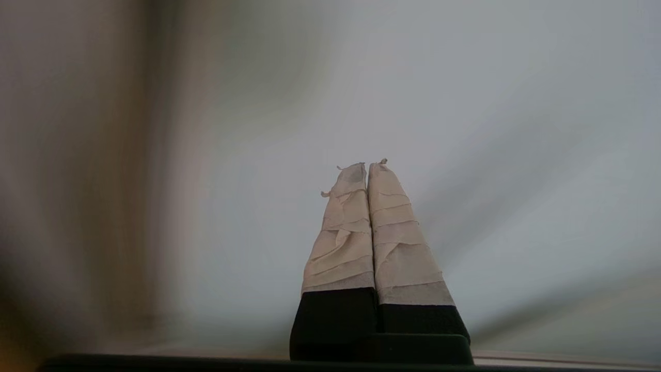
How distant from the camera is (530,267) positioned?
548mm

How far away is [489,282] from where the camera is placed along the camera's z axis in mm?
579

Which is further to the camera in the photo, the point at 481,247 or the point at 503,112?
the point at 481,247

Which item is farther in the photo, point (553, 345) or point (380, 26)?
point (553, 345)

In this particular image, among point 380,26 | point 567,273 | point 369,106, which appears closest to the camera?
point 380,26

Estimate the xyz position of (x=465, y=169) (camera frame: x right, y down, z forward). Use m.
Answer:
(0.156, -0.027, 0.388)

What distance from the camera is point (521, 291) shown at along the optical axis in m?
0.602

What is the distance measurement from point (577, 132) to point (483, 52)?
0.513ft

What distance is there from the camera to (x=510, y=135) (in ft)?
1.160

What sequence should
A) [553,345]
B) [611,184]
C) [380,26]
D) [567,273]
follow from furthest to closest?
[553,345] → [567,273] → [611,184] → [380,26]

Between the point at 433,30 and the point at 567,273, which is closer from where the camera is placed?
the point at 433,30

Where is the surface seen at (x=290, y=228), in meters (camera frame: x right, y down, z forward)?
(-0.049, 0.044, 0.417)

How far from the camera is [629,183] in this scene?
41.3 centimetres

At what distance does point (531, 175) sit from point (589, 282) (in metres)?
0.338

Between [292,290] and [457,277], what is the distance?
0.914ft

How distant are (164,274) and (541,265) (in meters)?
0.582

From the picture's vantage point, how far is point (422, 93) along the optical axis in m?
0.315

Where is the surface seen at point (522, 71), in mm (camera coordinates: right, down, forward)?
(174, -109, 301)

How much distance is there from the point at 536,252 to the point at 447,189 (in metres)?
0.225

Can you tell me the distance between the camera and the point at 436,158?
1.231 feet

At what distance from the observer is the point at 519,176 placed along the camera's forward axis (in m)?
0.399

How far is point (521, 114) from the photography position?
335mm

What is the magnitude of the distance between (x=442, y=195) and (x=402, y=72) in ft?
0.591
